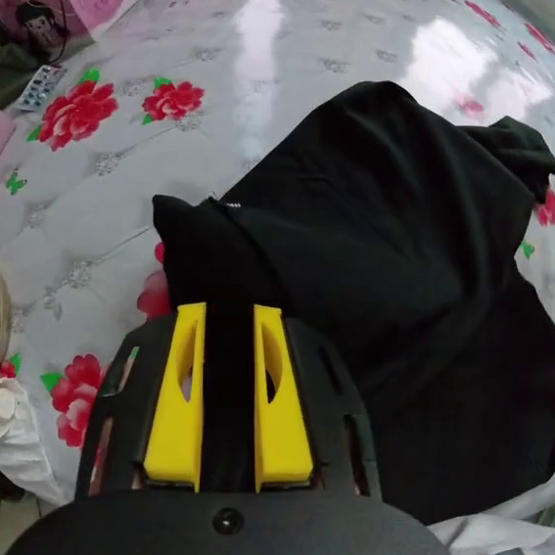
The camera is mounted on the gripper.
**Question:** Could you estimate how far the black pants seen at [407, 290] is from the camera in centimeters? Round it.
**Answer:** 21 centimeters

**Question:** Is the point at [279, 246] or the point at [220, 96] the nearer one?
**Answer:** the point at [279, 246]

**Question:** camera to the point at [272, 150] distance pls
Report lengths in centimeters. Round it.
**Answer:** 27 centimeters

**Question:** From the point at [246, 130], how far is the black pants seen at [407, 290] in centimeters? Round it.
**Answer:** 23 centimeters

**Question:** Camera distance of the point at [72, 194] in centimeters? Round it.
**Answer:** 25 centimeters

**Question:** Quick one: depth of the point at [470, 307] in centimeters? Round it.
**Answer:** 23 centimeters

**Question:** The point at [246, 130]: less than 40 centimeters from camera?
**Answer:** yes

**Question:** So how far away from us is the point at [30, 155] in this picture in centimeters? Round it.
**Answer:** 26 centimeters

